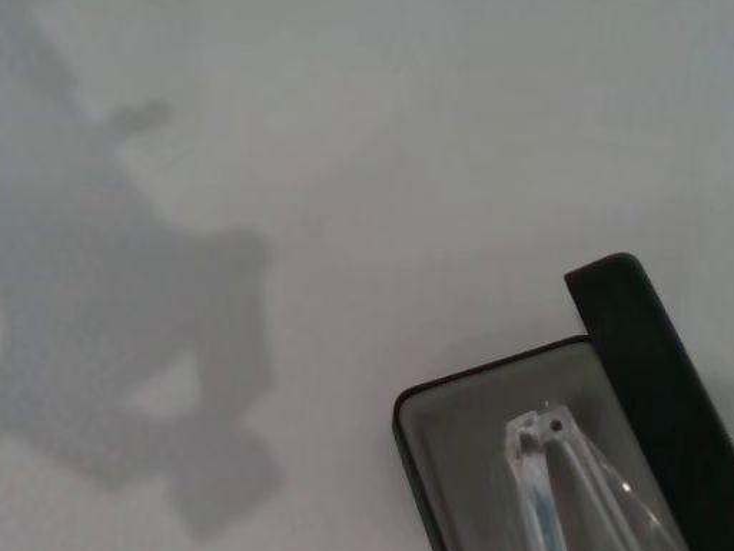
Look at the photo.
In the comparison between the table near [351, 100] and the spot at [122, 523], the closer to the camera is the spot at [122, 523].
In the comparison between the spot at [389, 62] and the spot at [73, 408], the closer to the camera is the spot at [73, 408].
In the comparison between the spot at [633, 245] and the spot at [276, 550], the closer to the camera is the spot at [276, 550].
The distance from the camera to the spot at [216, 150] is 0.29 metres.
The range from the camera to the spot at [311, 305] is 0.27 metres.
